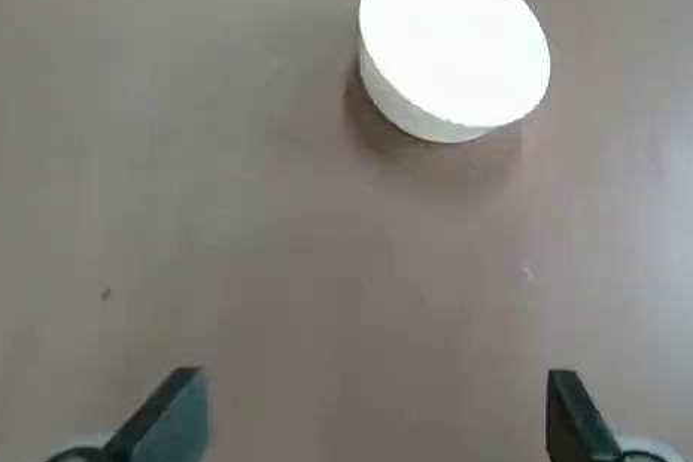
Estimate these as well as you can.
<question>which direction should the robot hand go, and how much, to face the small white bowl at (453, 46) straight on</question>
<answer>32 mm right / 115 mm up.</answer>
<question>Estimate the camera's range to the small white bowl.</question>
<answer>About 379 mm.</answer>
